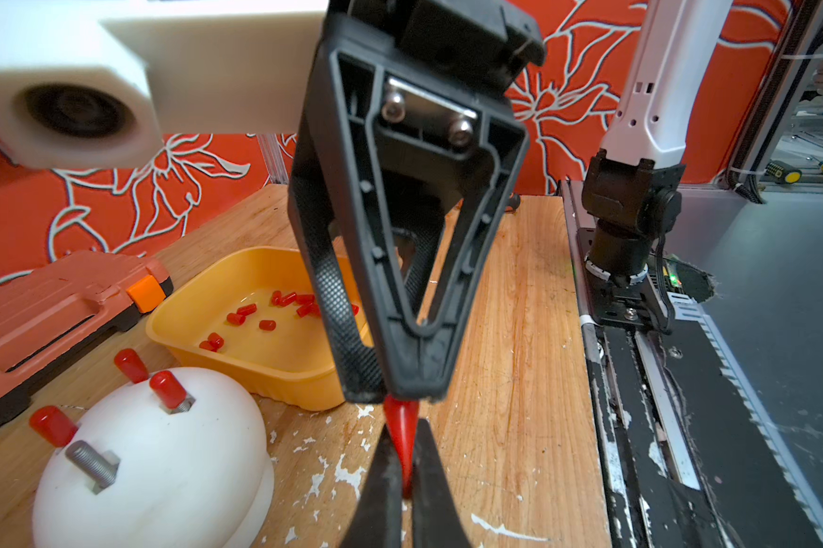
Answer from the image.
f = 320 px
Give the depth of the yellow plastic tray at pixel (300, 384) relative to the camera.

approx. 26.2 centimeters

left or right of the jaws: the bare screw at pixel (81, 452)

left

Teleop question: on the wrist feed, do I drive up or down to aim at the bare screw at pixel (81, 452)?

down

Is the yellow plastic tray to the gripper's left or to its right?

left

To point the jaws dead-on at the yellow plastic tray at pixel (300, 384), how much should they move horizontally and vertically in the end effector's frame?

left by 8.6 centimeters, down by 11.8 centimeters

